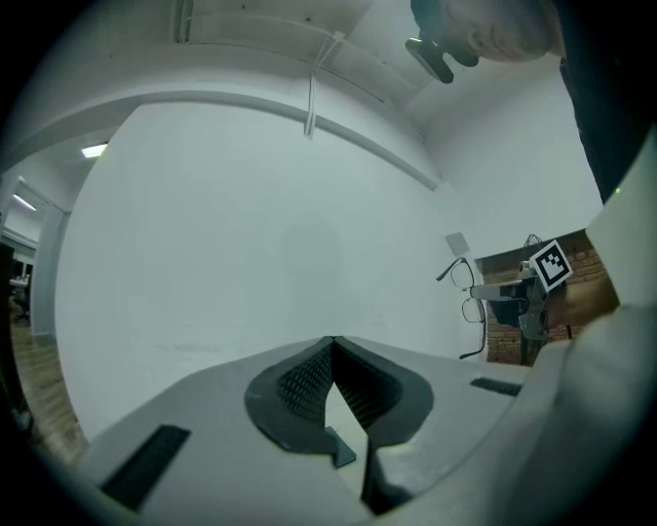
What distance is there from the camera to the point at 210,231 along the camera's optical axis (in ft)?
1.38

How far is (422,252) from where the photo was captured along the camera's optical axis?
91.6 centimetres

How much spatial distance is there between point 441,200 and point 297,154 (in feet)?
4.52

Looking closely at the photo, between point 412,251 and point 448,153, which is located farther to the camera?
point 448,153

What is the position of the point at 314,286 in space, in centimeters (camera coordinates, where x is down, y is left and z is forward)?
(8.8, 5.5, 54.5)

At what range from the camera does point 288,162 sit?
0.61m

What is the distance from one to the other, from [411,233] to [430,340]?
675 mm

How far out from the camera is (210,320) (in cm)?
37.5

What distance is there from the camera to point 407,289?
0.77m

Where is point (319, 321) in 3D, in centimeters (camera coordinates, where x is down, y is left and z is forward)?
(21.1, 3.7, 52.4)

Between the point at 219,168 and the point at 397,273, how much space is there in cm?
92.1

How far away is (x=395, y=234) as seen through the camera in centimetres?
81.7

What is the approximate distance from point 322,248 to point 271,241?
19.2 centimetres

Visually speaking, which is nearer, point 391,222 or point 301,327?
point 301,327

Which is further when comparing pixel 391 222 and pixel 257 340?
pixel 391 222

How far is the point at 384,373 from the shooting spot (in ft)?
0.20

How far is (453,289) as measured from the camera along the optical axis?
104.7 cm
